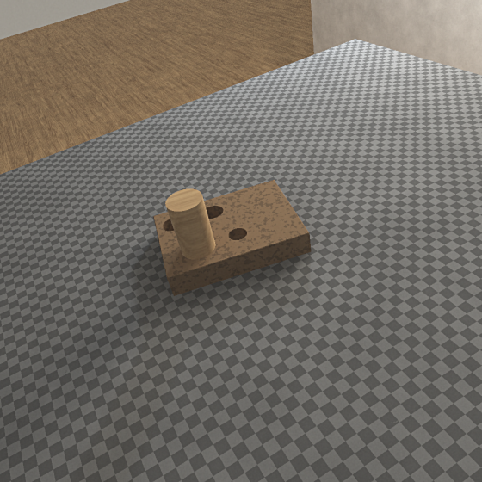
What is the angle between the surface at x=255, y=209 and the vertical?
90 deg
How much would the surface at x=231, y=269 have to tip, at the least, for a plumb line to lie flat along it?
0 deg
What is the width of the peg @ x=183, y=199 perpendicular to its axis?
0.028m
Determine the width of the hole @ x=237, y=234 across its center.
0.016m
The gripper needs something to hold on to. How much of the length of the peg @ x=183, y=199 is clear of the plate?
0.048m
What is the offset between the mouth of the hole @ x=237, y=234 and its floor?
0.008m
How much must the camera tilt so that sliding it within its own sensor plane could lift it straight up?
40 deg
